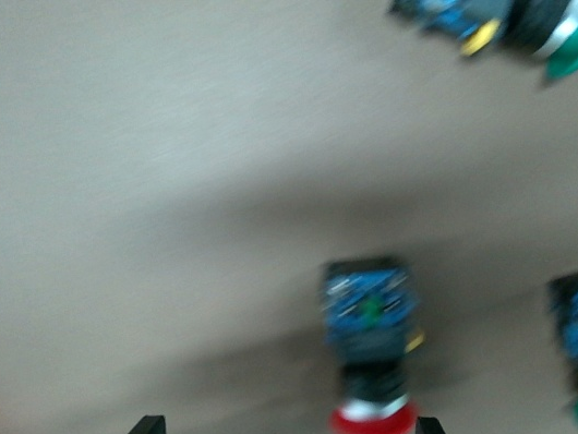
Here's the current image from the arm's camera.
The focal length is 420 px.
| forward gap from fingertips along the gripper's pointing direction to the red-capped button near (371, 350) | 1.9 centimetres |
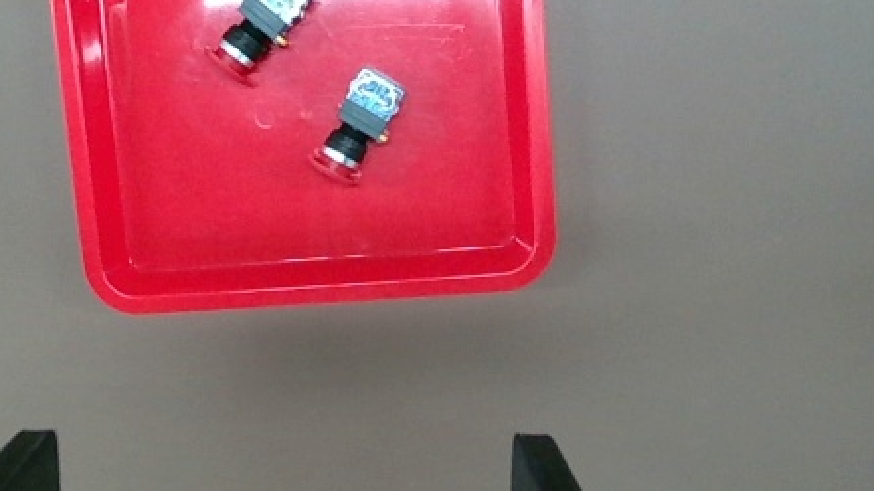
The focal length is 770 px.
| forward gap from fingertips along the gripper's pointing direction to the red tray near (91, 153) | 38.3 centimetres |
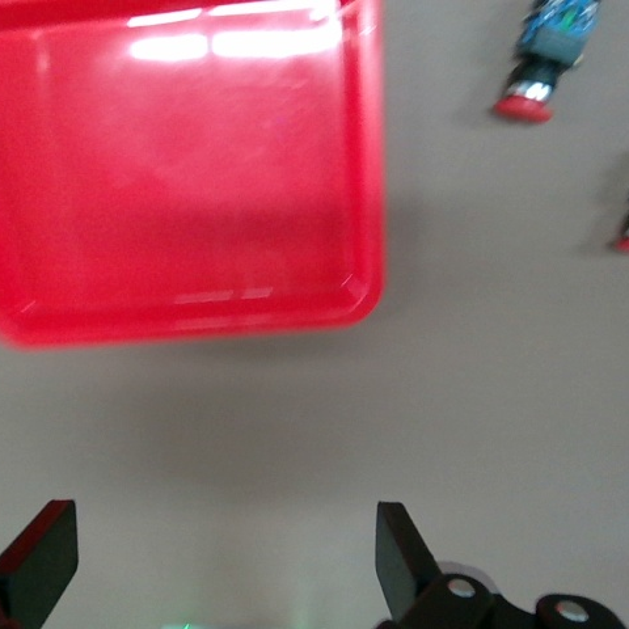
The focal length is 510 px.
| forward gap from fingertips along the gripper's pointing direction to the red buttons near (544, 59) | 19.8 centimetres |
